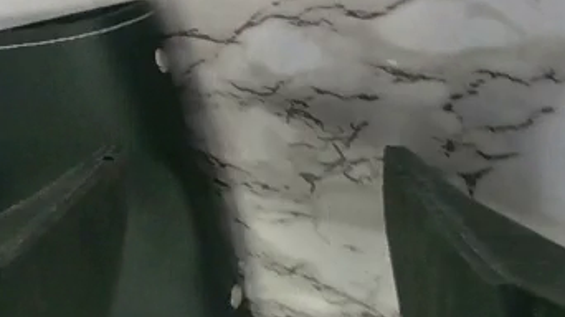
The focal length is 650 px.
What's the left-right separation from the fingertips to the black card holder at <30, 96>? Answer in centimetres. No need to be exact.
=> 6 cm left, roughly.
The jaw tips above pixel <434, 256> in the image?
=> Yes.
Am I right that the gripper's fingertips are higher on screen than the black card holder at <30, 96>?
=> No.
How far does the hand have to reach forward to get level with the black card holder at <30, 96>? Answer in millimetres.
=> Approximately 25 mm.
